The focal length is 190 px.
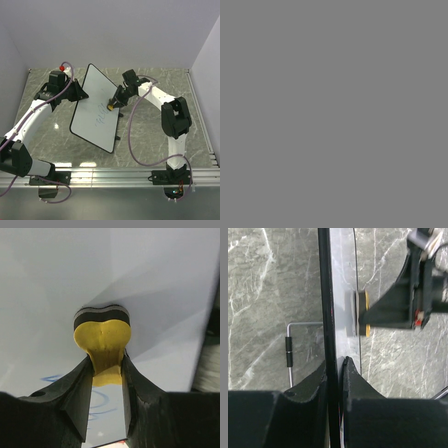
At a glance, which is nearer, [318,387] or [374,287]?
[318,387]

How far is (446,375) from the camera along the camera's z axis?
62.2 cm

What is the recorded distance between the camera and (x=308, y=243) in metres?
0.347

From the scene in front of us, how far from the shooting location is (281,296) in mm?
326

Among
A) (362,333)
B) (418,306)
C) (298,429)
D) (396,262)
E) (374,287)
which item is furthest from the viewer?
(396,262)

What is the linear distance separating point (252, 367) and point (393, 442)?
12.47 inches

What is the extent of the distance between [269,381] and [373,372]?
9.39 inches

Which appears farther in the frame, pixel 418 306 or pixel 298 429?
pixel 418 306

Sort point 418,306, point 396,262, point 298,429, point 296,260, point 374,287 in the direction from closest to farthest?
point 298,429 → point 418,306 → point 296,260 → point 374,287 → point 396,262

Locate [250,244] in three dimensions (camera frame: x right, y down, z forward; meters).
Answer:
(-0.139, -0.148, 0.297)

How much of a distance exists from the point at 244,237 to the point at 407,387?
1.656 feet

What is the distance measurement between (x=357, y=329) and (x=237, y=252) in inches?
8.66

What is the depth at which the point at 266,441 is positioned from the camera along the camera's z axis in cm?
3.1

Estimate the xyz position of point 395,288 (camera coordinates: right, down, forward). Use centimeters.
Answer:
(8.2, -7.1, 26.0)

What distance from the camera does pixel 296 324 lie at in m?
0.342

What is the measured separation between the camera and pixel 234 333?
0.292m

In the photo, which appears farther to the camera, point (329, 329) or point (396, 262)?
point (396, 262)

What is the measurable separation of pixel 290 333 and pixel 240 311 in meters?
0.086

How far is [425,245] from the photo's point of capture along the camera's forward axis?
259 millimetres

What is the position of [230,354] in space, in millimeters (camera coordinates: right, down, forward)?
(-166, 25, 290)

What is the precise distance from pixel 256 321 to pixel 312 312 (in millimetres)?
100

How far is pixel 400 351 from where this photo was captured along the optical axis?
49.0 centimetres

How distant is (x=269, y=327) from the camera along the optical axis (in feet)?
1.043
